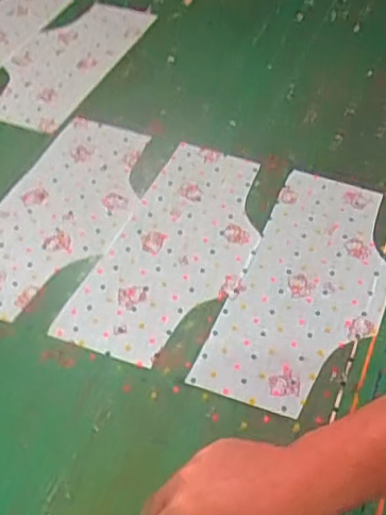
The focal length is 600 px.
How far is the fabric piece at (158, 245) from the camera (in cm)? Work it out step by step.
Edges: (246, 160), (107, 355)
True size ≈ 28.4 cm
Size in the image = √((246 - 107)² + (355 - 160)²) = 239 px
Distance from the camera = focal length · true size / size in the image = 600 · 28.4 / 239 = 71.3 cm
